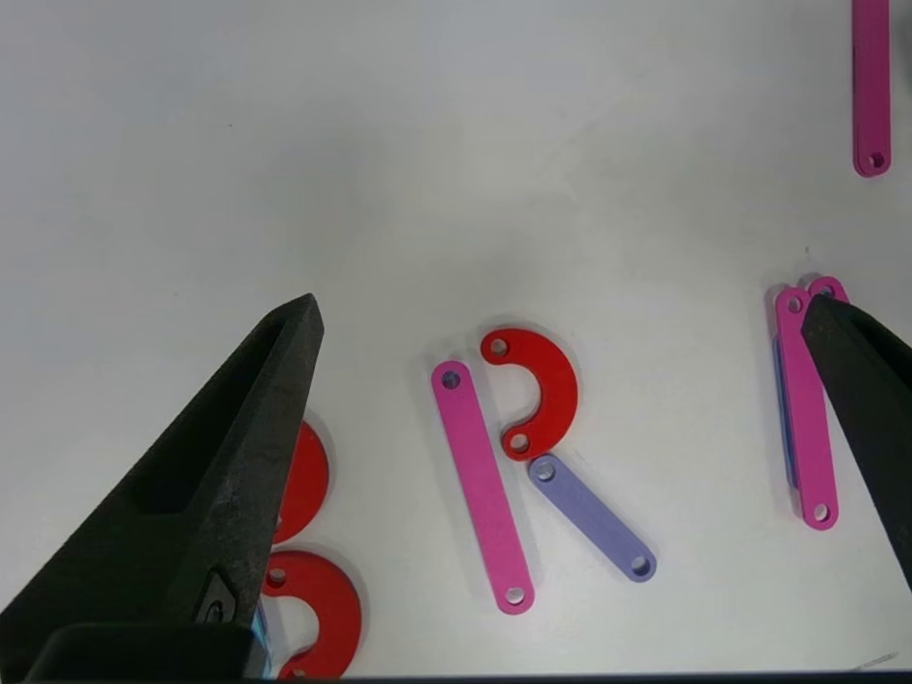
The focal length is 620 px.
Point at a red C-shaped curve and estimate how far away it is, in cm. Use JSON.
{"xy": [513, 345], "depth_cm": 32.5}
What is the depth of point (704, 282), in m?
0.34
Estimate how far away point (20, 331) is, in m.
0.31
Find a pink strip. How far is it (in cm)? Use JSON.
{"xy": [506, 565], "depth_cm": 31.2}
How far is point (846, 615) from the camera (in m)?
0.34
